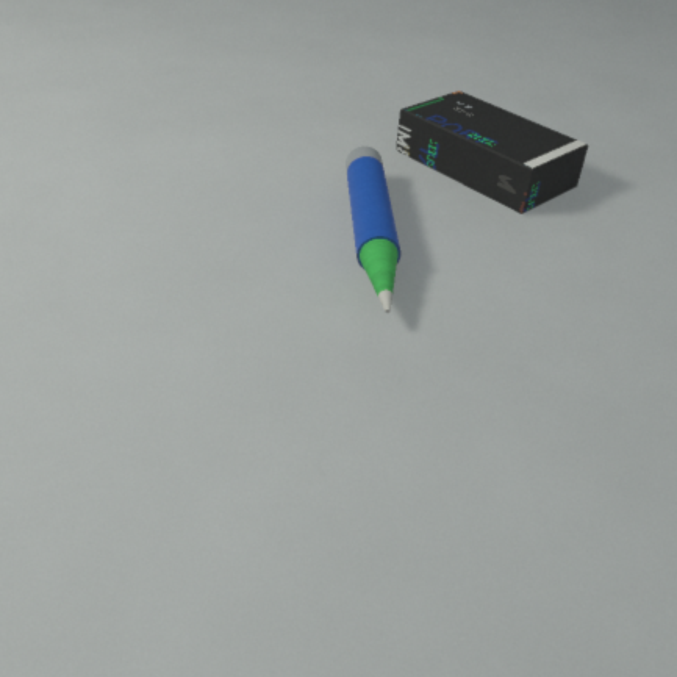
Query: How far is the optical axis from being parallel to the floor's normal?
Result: 51°
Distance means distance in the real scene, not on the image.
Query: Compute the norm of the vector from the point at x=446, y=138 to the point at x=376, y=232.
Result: 86 mm
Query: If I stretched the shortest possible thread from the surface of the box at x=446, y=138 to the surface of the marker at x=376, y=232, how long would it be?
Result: 27 mm
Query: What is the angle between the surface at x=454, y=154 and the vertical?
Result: 0°
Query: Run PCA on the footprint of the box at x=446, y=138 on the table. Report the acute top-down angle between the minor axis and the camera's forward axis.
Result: 48°
